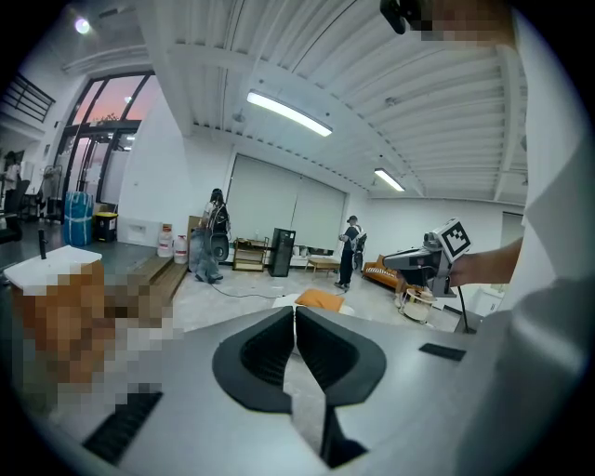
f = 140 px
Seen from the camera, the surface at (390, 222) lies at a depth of 4.15 m.
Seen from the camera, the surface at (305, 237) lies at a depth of 4.04 m.
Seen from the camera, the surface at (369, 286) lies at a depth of 3.44 m.
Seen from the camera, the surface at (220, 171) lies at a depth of 2.68 m.
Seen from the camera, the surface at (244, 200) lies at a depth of 3.14 m.
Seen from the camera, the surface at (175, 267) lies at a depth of 2.00 m.
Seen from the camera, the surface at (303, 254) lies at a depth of 3.89 m.
